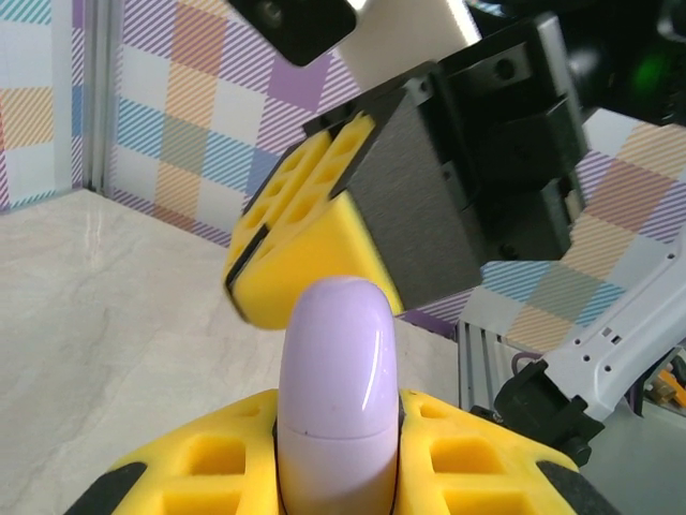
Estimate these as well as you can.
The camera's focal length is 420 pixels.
Query: depth of the point at (205, 144)
Result: 74.2 cm
Query: Estimate depth: the point at (496, 376).
Result: 63.8 cm
Query: Looking at this photo, what's the depth of the point at (142, 28)?
Result: 68.6 cm
